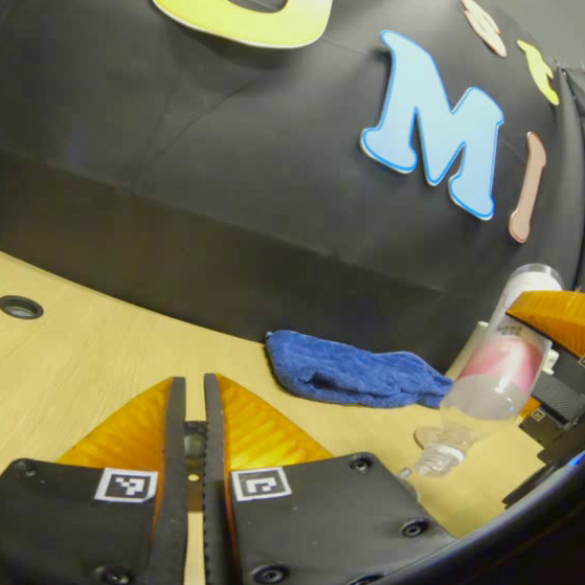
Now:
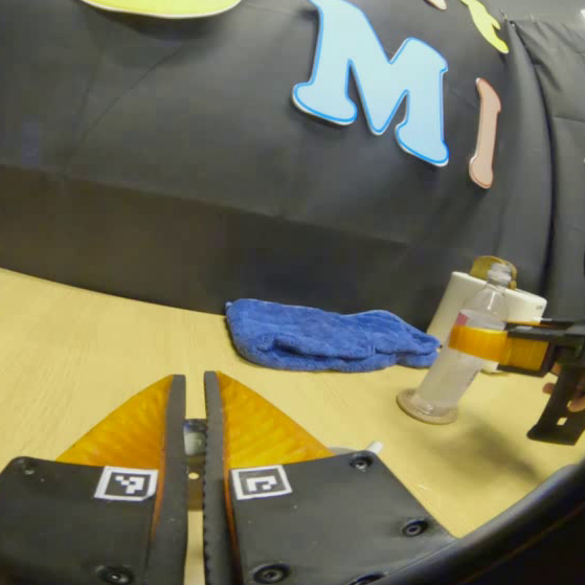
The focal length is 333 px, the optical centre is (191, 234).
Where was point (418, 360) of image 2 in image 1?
[435, 401]
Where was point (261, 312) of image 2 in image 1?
[300, 345]
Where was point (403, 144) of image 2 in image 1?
[454, 196]
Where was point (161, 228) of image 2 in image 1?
[219, 254]
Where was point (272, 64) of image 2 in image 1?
[343, 104]
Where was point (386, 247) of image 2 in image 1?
[423, 293]
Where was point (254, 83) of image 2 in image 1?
[325, 121]
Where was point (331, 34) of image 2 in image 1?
[401, 79]
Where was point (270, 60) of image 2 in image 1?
[341, 99]
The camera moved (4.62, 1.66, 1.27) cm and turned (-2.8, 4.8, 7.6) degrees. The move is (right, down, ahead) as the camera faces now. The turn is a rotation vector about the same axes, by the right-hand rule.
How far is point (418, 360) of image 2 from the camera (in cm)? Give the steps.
In image 1: (435, 401)
Lens distortion: too large to triangulate
Depth by eye ~ 39.6 cm
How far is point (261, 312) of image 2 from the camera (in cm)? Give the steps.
In image 1: (300, 345)
Lens distortion: too large to triangulate
Depth by eye ~ 48.5 cm
